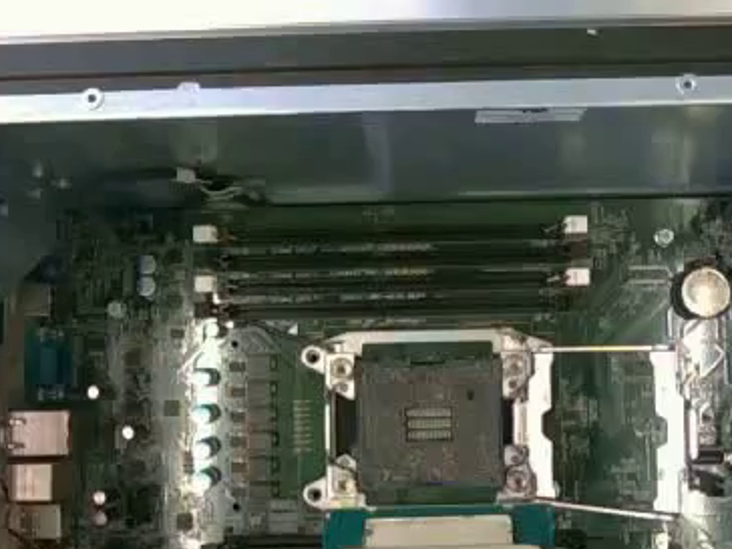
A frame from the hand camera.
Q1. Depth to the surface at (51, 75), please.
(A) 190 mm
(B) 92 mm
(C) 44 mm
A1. (A) 190 mm

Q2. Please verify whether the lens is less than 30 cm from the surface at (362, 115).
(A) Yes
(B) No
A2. (A) Yes

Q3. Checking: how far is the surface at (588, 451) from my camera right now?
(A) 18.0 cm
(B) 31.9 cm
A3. (B) 31.9 cm

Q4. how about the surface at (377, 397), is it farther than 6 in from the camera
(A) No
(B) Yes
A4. (B) Yes

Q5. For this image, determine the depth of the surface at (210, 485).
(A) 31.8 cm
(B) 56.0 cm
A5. (A) 31.8 cm

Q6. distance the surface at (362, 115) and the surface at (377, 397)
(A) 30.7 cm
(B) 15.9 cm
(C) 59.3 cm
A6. (B) 15.9 cm

